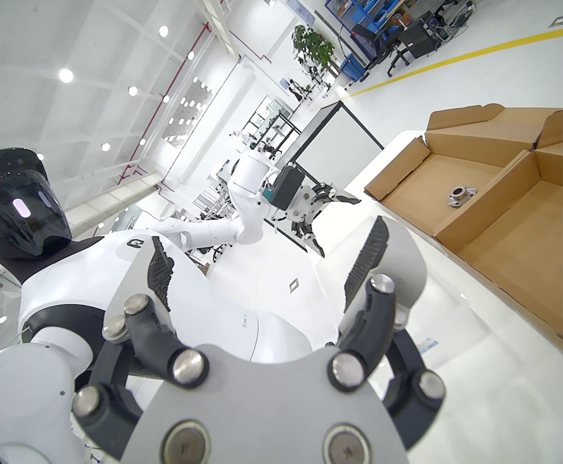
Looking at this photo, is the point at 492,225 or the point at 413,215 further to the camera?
the point at 413,215

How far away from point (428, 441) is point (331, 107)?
1171 millimetres

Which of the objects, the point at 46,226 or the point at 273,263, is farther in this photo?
the point at 273,263

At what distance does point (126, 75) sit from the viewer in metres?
4.079

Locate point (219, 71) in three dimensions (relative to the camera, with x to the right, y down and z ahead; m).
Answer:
(-1.406, -4.119, 5.538)

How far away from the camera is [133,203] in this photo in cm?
571.6

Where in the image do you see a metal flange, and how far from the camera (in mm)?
(461,193), 428 mm

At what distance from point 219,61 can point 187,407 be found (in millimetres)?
7164

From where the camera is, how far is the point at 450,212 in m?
0.443

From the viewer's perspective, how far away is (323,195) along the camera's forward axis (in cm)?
38.9

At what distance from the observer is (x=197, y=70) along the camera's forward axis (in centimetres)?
547.5

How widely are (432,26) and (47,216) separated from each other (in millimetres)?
4240

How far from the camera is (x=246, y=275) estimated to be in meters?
3.502

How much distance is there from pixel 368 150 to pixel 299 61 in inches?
183.89

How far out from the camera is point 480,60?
1690 millimetres

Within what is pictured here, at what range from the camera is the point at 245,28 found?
497.5 centimetres

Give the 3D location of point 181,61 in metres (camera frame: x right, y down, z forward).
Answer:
(-2.266, -4.158, 5.177)

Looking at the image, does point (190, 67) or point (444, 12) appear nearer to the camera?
point (444, 12)
